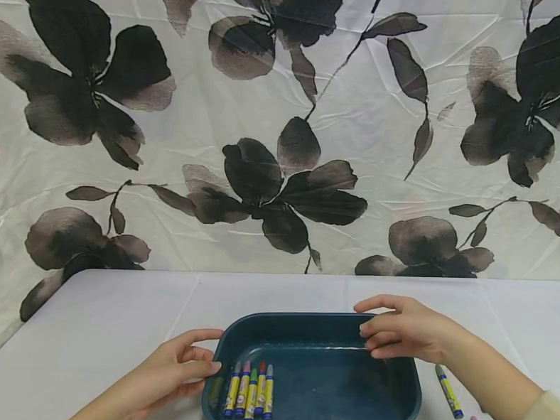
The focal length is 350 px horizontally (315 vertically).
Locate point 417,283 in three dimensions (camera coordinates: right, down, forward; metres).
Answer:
(0.250, 0.152, 0.611)

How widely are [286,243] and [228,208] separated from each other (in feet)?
0.40

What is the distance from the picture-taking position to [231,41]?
43.5 centimetres

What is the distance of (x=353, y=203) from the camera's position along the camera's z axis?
55.4 centimetres

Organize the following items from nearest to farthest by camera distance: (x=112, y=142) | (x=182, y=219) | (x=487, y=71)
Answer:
(x=487, y=71), (x=112, y=142), (x=182, y=219)

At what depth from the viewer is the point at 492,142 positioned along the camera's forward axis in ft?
1.53

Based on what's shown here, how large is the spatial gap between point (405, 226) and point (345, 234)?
10.5 cm

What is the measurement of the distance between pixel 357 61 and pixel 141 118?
31.7 centimetres

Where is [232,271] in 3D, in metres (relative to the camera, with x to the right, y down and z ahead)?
(-0.084, 0.124, 0.670)

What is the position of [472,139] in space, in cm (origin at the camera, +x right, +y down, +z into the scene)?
(28.1, -11.5, 46.5)

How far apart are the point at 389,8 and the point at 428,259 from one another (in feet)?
1.49

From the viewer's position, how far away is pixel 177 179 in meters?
0.57

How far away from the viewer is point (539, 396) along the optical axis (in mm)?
277

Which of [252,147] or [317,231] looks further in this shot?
[317,231]

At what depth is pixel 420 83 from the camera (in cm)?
43.0

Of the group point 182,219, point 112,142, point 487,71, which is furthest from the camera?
point 182,219

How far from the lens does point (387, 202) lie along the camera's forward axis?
1.795 feet

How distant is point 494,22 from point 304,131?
289 mm

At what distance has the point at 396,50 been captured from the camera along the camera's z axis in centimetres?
40.6

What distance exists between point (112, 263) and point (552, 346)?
0.76m

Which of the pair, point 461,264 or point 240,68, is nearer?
point 240,68

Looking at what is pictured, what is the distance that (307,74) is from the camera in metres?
0.45

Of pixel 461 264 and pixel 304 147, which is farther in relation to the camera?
pixel 461 264
